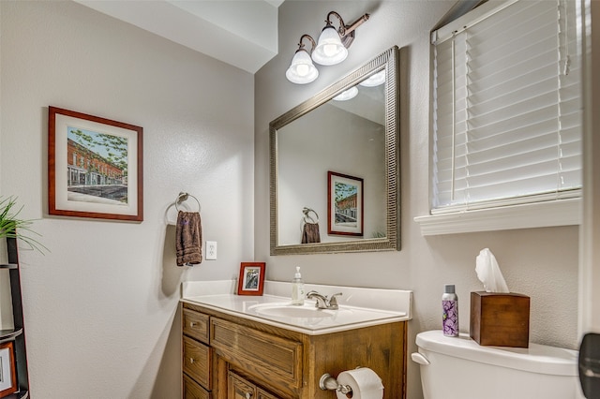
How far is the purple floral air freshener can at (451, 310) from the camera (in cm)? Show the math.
Endpoints: (449, 284), (450, 336)
Physical size ≈ 17.2 cm
Size in the image = √((450 - 449)² + (336 - 284)²) = 52 px
Focal length ≈ 360 px
Distance from the camera = focal length · physical size / size in the image = 360 · 17.2 / 52 = 119.1 cm
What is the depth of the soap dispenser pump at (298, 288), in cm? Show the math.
Endpoints: (298, 266), (298, 305)
Physical size ≈ 19.3 cm
Size in the image = 305 - 266 = 39 px
Distance from the camera = focal length · physical size / size in the image = 360 · 19.3 / 39 = 178.2 cm
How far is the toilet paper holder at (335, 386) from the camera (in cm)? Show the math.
Endpoints: (318, 382), (352, 390)
Physical size ≈ 10.9 cm
Size in the image = √((352 - 318)² + (390 - 382)²) = 35 px
Distance from the camera = focal length · physical size / size in the image = 360 · 10.9 / 35 = 112.1 cm
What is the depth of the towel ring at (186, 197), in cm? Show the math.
Endpoints: (175, 201), (201, 206)
Physical size ≈ 15.6 cm
Size in the image = √((201 - 175)² + (206 - 201)²) = 26 px
Distance from the camera = focal length · physical size / size in the image = 360 · 15.6 / 26 = 216.0 cm
